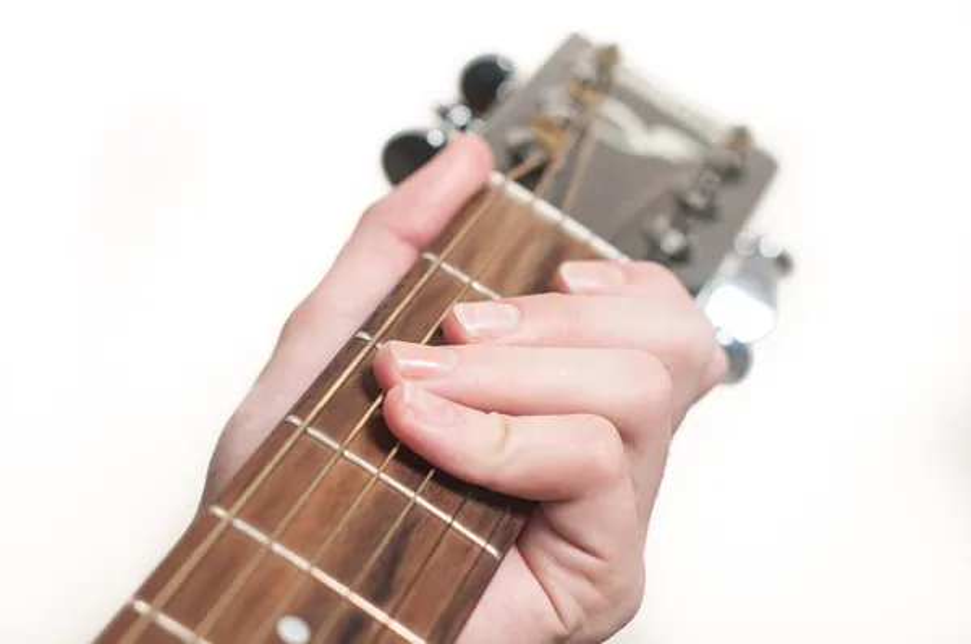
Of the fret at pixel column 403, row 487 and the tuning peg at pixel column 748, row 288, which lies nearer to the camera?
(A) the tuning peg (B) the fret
B
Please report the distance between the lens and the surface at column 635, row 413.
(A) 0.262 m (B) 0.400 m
A
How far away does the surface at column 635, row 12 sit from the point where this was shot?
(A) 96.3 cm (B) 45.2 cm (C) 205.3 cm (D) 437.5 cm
B
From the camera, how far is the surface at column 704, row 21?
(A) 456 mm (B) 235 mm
A
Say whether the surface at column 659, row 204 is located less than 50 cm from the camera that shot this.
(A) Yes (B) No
A
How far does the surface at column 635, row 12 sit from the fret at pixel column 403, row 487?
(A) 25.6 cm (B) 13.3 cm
A
